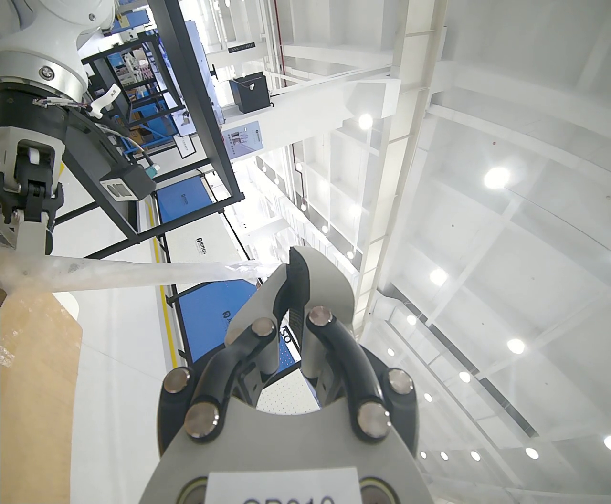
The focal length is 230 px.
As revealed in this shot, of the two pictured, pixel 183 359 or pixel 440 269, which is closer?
pixel 183 359

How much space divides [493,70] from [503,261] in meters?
2.116

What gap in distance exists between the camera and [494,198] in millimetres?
2526

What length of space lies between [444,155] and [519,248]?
55.64 inches

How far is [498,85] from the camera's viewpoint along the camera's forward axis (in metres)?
2.011

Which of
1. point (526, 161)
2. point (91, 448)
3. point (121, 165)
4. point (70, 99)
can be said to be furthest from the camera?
point (526, 161)

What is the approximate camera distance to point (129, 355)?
5.313 feet

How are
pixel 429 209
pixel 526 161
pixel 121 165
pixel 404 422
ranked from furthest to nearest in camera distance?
1. pixel 429 209
2. pixel 526 161
3. pixel 121 165
4. pixel 404 422

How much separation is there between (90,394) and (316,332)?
65.14 inches

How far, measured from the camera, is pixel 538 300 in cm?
250.6

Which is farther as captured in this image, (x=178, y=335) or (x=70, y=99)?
(x=178, y=335)

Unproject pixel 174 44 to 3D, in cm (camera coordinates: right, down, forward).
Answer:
(-26.8, -47.6, 46.9)

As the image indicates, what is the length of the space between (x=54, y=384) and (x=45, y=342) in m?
0.040

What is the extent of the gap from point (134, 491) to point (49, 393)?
1.507m

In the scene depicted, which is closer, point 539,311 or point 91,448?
point 91,448

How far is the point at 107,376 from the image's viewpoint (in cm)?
132.8

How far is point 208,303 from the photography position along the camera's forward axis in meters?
2.635

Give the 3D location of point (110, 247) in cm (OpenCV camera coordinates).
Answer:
(-54.2, -2.9, 66.3)

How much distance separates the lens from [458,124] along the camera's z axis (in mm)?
2535

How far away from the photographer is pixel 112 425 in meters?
1.195

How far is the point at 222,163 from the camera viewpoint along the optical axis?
2.230ft

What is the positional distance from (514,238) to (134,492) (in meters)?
3.885

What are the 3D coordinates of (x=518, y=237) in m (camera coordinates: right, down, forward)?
(2.537, -0.239, 2.463)
